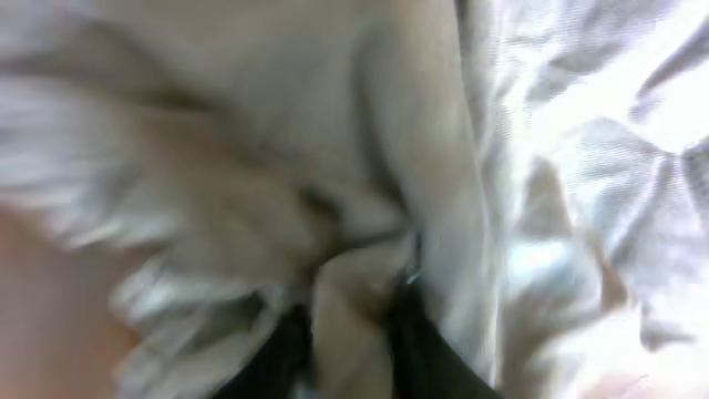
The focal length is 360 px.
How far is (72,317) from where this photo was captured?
0.168 meters

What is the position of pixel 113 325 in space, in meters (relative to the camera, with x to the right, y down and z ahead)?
(-0.111, 0.059, 0.166)

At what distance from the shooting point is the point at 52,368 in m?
0.187

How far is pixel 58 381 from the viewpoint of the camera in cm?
19.1

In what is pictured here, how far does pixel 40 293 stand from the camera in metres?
0.163

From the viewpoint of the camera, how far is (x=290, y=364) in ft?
0.211

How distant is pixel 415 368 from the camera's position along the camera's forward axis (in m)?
0.065

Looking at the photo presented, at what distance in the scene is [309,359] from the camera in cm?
8.3

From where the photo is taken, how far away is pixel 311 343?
0.084m

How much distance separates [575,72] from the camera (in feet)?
0.296

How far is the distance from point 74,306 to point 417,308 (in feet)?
0.537

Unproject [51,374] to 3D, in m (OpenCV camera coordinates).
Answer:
(-0.159, 0.093, 0.189)

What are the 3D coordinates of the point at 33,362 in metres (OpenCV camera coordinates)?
(-0.166, 0.086, 0.186)

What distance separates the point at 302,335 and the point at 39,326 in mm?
175

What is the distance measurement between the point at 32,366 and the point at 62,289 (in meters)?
0.066
